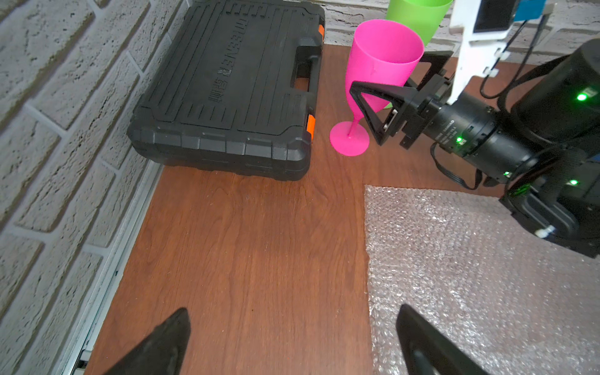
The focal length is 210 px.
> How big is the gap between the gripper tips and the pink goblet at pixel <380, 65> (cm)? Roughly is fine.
26 cm
